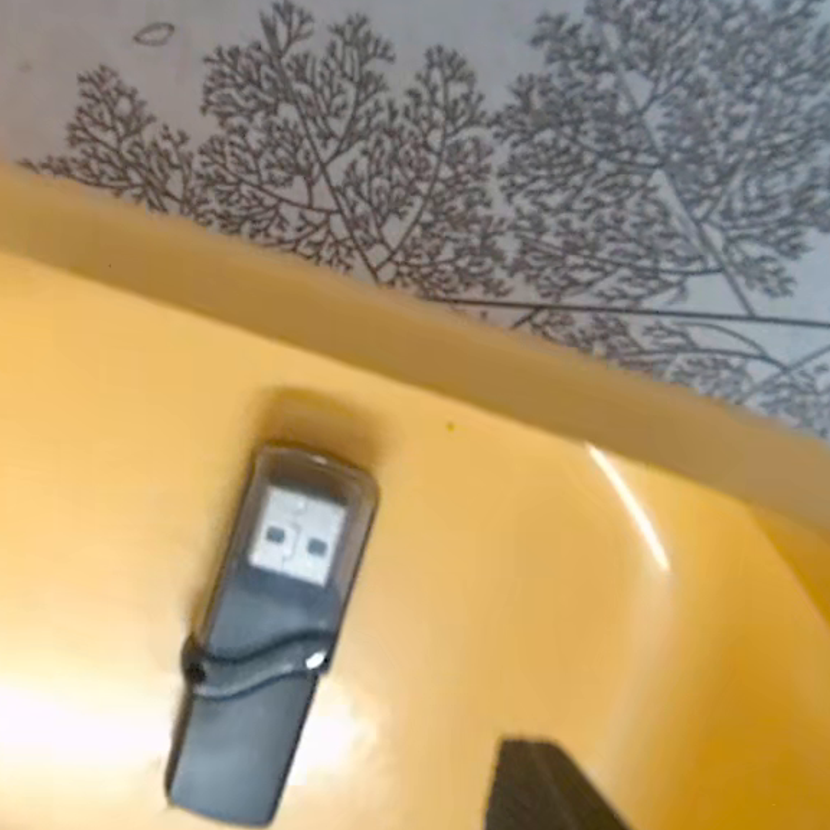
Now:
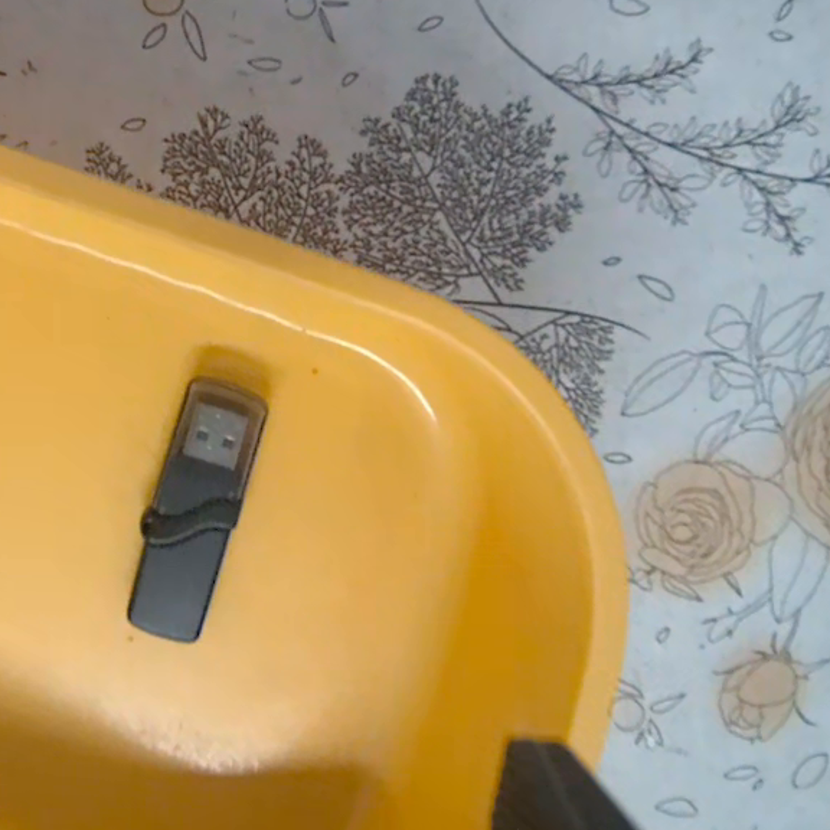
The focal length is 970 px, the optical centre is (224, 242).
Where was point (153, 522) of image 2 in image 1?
[202, 664]
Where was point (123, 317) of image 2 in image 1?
[146, 345]
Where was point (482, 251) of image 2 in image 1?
[727, 234]
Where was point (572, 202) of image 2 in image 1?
out of view
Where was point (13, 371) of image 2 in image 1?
out of view
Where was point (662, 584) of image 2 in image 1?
out of view
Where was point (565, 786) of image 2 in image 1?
on the gripper
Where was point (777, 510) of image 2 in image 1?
out of view
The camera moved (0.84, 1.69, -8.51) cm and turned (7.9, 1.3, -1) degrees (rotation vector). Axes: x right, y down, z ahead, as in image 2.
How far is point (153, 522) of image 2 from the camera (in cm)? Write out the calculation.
Same point in image 1: (202, 664)
Lens distortion: small, but non-square pixels can throw off triangulation
Depth by eye ≈ 21.6 cm
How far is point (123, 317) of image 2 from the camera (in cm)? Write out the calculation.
Same point in image 1: (146, 345)
Lens distortion: small
Corrected for the turn = (146, 345) rotated by (-7.9, -1.3, 1) degrees = (119, 482)
Parallax in y = 482 - 317 = 165 px
Pixels from centre = 482 - 242 = 240 px
Depth = (focal length × move down - pixels from centre × move ahead) / parallax = (970 × 1.69 - 240 × (-8.51)) / 165 = (1639.3 - (-2042.4)) / 165 = 3681.7 / 165 = 22.3 cm
